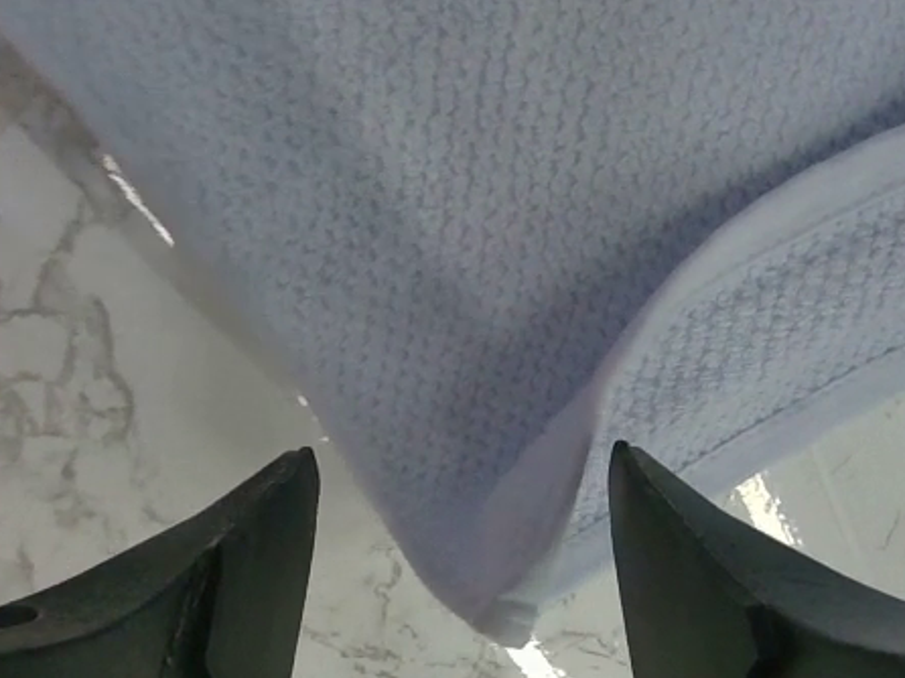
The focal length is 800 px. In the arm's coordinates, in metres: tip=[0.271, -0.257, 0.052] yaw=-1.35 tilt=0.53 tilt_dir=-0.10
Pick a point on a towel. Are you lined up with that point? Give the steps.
Towel: pixel (485, 137)
Where the gripper would land: (436, 402)
Gap right in the image ≈ 0.011 m
Gap up in the image ≈ 0.057 m
Image right, in the arm's axes = (cos(yaw), sin(yaw)) = (cos(-1.35), sin(-1.35)) = (0.219, -0.976)
Image up, in the arm's axes = (-sin(yaw), cos(yaw)) = (0.976, 0.219)
Move = gap right · image right + gap up · image up = 0.011 · (0.219, -0.976) + 0.057 · (0.976, 0.219) = (0.058, 0.002) m
Goal = tip + move = (0.271, -0.257) + (0.058, 0.002) = (0.329, -0.255) m
Length of the move = √(0.058² + 0.002²) = 0.058 m
Lined up (within 0.02 m)? 0.058 ≥ 0.02, so no
